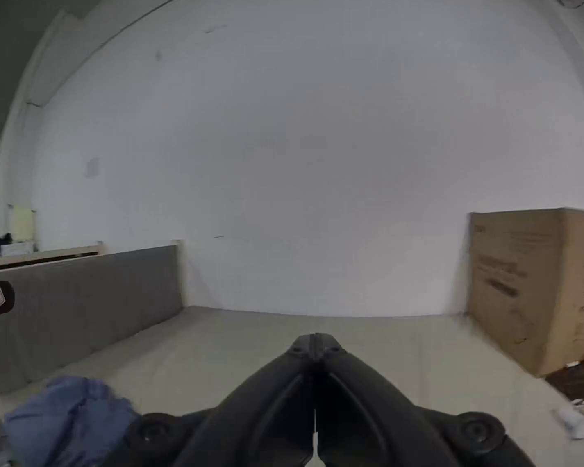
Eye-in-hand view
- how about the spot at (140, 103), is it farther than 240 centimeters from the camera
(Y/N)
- N
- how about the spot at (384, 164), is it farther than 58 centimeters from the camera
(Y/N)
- Y
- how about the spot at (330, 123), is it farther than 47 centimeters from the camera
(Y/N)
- Y
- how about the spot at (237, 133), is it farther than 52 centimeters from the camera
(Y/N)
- Y
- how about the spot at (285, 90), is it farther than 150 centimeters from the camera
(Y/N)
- N
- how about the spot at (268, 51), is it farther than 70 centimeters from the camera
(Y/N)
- Y
